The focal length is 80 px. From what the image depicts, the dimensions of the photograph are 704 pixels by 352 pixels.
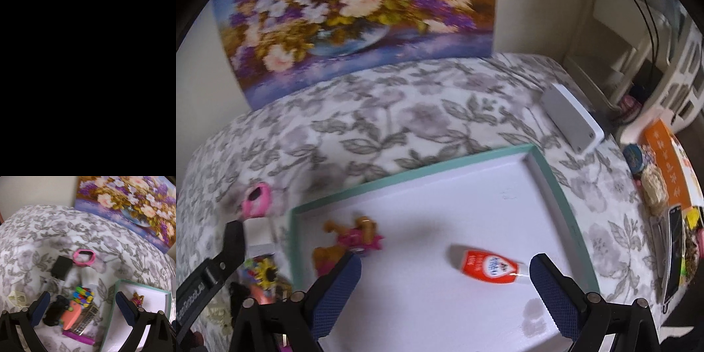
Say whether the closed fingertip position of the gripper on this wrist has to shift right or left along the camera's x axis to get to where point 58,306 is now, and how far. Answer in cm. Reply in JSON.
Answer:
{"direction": "left", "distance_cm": 4.7}

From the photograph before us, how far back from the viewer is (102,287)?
20.7cm

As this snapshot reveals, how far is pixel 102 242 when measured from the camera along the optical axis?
10.85 inches

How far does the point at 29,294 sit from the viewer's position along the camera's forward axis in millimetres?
167

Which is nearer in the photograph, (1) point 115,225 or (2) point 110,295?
(2) point 110,295

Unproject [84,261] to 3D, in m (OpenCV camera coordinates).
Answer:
(-0.010, -0.007, 0.235)

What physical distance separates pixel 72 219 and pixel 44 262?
0.228 meters

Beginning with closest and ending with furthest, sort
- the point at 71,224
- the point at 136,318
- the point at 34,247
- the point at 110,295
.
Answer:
the point at 136,318 → the point at 110,295 → the point at 34,247 → the point at 71,224

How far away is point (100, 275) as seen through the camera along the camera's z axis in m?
0.221

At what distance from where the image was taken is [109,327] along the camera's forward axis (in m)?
0.139

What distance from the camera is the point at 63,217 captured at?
328mm

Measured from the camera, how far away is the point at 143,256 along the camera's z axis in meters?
0.286

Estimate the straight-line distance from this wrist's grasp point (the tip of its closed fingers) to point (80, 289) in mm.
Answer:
43

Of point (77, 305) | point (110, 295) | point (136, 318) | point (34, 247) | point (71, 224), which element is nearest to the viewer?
point (136, 318)

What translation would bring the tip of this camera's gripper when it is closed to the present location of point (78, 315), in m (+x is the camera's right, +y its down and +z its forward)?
(-0.010, 0.067, 0.026)

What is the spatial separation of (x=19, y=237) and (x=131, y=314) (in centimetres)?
40.5

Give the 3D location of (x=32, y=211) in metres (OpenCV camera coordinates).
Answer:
(-0.327, -0.330, 0.351)

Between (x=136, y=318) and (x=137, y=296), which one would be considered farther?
(x=137, y=296)

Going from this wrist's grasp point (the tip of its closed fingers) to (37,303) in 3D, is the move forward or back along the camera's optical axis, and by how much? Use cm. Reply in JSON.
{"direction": "back", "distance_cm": 5.9}

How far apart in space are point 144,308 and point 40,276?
0.323 meters

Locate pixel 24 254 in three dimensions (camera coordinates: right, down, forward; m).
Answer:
(-0.206, -0.034, 0.215)

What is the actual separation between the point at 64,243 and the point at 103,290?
0.185 meters

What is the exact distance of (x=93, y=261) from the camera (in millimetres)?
226

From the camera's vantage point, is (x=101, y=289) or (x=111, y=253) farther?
(x=111, y=253)

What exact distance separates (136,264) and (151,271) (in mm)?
85

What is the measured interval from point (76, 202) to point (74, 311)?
45.9cm

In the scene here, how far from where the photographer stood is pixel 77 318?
15.3 centimetres
